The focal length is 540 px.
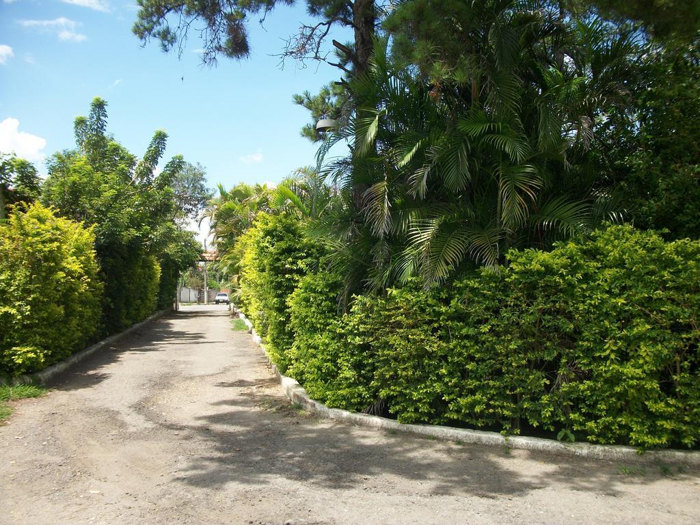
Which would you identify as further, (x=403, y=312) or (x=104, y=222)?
(x=104, y=222)

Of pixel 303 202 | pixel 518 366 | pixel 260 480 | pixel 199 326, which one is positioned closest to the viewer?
pixel 260 480

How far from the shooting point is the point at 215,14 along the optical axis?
1038 centimetres

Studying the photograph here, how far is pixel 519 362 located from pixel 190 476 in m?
3.56

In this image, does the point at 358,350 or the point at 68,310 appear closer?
the point at 358,350

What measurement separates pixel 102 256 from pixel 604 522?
47.2ft

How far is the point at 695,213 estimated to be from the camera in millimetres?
6199

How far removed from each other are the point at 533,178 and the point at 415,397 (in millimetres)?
3000

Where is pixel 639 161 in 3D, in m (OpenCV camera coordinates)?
(3.55, -1.23, 6.61)

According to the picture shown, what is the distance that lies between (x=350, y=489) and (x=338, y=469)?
533mm

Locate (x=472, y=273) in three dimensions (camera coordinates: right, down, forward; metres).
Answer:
(1.48, 0.14, 6.54)

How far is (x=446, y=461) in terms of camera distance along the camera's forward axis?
5551 mm

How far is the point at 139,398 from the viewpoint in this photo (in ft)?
28.4

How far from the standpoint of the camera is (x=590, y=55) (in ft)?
22.6

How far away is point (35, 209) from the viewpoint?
998cm

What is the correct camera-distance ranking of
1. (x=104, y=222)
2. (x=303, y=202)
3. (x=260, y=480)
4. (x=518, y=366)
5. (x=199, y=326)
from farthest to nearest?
(x=199, y=326), (x=104, y=222), (x=303, y=202), (x=518, y=366), (x=260, y=480)

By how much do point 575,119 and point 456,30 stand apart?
1905 millimetres

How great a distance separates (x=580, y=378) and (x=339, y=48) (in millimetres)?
6713

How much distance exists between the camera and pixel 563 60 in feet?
25.7

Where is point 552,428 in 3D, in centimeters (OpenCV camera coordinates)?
(219, 180, 585)

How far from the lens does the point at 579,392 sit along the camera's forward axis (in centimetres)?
568

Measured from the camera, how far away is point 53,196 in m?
13.9
